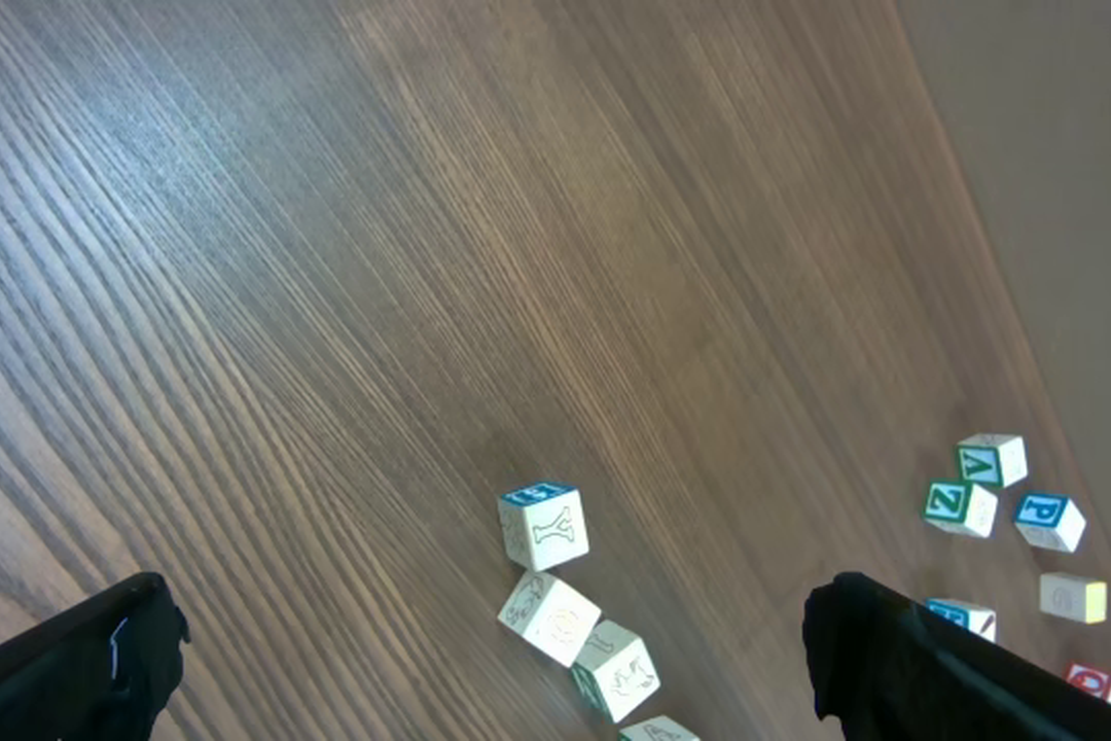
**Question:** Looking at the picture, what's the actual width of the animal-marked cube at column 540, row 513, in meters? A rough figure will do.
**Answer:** About 0.04 m, judging by the image.

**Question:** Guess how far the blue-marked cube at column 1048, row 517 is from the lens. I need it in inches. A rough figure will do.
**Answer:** That's 19 in.

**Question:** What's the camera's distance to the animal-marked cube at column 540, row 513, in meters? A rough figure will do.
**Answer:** Roughly 0.30 m from the viewpoint.

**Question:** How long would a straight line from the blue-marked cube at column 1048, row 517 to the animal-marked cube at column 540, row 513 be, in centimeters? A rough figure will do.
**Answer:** Best guess: 44 cm.

